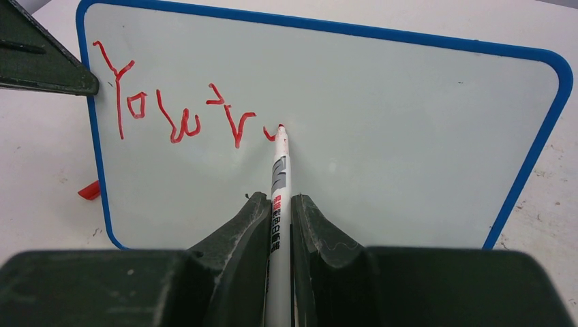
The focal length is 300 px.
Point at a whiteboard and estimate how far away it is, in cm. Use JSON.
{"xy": [418, 114], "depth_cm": 17.4}
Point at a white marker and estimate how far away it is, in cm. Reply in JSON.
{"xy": [277, 304], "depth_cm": 9.8}
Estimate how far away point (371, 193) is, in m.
0.199
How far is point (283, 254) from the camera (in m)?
0.112
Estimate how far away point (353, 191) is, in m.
0.201
